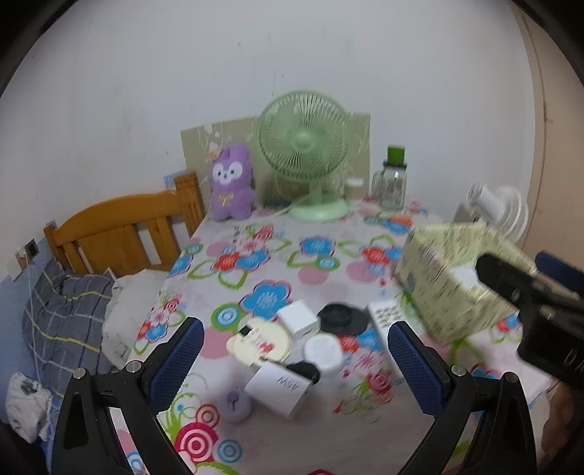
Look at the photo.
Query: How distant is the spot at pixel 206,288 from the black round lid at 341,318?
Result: 24.0 cm.
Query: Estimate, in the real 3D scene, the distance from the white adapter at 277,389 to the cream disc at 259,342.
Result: 8.1 cm.
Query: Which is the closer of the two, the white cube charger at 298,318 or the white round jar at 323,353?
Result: The white round jar.
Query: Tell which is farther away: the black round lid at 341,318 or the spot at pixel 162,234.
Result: The spot at pixel 162,234.
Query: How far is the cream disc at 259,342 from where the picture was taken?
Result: 26.8 cm.
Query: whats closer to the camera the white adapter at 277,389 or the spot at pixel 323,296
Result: The white adapter at 277,389.
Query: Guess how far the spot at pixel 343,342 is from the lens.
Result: 26.7 cm.
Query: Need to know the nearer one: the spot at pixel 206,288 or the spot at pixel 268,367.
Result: The spot at pixel 268,367.
